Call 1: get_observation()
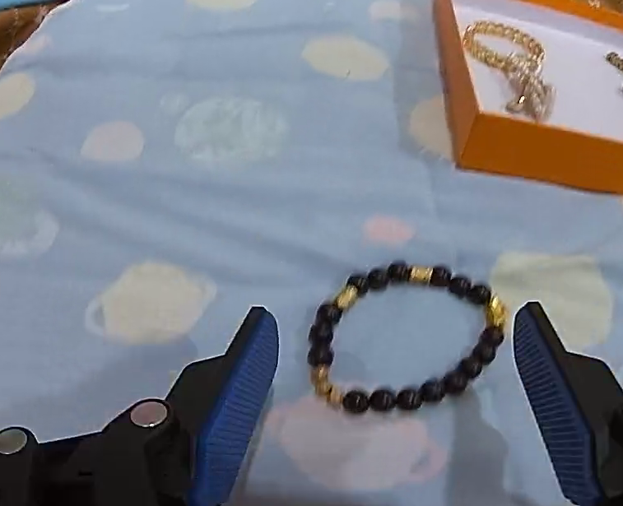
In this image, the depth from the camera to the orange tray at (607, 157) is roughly 20.3 cm.
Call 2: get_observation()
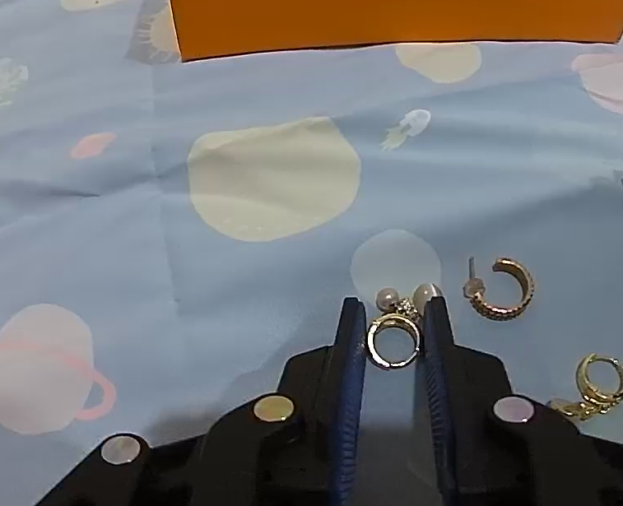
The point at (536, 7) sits 17.9 cm from the camera.
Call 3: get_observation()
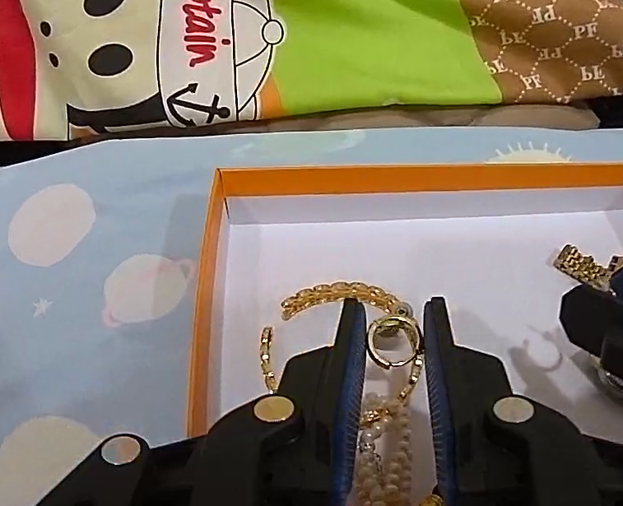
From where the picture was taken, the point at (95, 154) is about 25.0 cm away.
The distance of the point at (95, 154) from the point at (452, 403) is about 23.0 cm.
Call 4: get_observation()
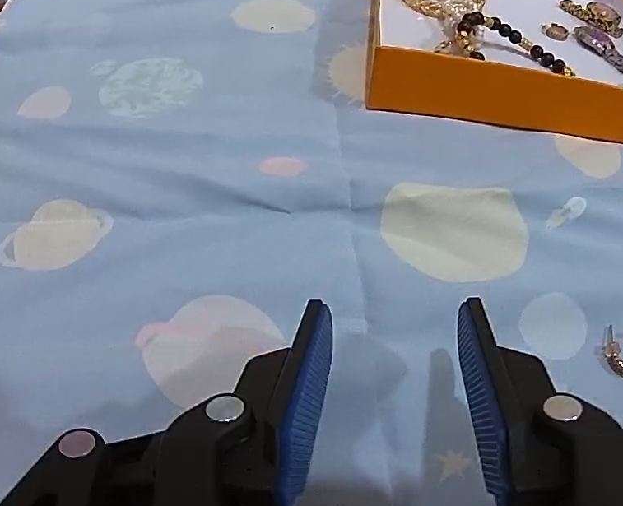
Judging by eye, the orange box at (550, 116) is 20.6 cm from the camera.
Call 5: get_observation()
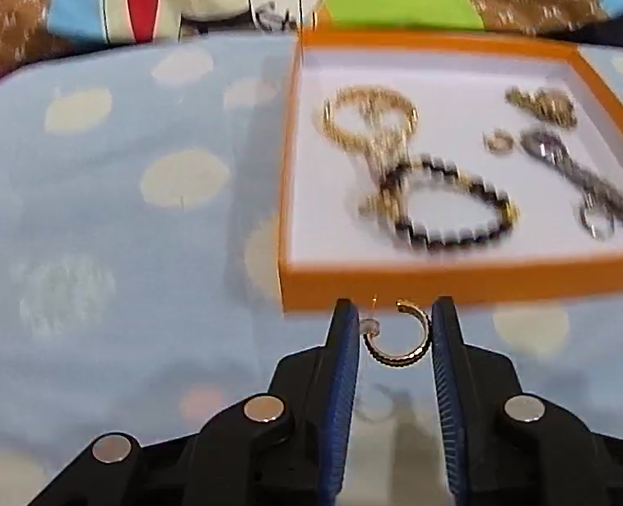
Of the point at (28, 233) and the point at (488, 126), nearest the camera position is the point at (28, 233).
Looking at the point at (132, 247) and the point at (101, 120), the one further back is the point at (101, 120).
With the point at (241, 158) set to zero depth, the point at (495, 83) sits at 5.1 cm.
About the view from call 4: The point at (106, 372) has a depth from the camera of 14.2 cm.
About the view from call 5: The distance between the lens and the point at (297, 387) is 9.5 cm.
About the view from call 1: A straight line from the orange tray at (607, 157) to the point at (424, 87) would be 10.8 cm long.
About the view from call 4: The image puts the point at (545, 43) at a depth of 27.4 cm.
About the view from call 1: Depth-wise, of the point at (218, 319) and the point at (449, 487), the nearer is the point at (449, 487).
